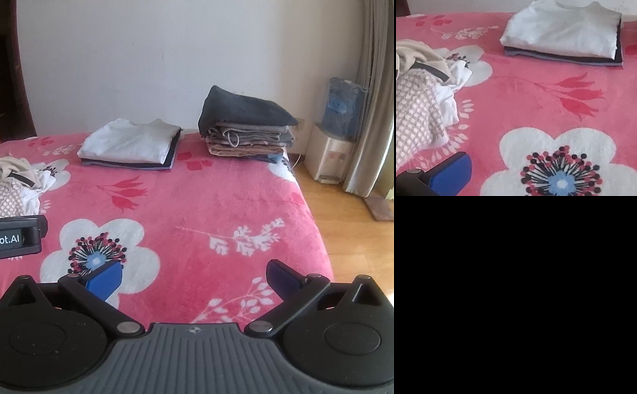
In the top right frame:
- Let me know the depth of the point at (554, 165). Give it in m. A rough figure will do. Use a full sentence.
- The point at (554, 165) lies at roughly 0.42 m from the camera.
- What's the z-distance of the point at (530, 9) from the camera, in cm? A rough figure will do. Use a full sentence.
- The camera is separated from the point at (530, 9) by 70 cm.
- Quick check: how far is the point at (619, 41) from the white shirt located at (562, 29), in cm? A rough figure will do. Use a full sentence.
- The distance from the point at (619, 41) to the white shirt located at (562, 29) is 16 cm.
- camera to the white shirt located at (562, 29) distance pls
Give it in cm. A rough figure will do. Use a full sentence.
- Along the camera's viewing axis, the white shirt located at (562, 29) is 62 cm out.
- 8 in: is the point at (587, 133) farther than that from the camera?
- Yes.
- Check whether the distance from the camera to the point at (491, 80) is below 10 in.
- No.
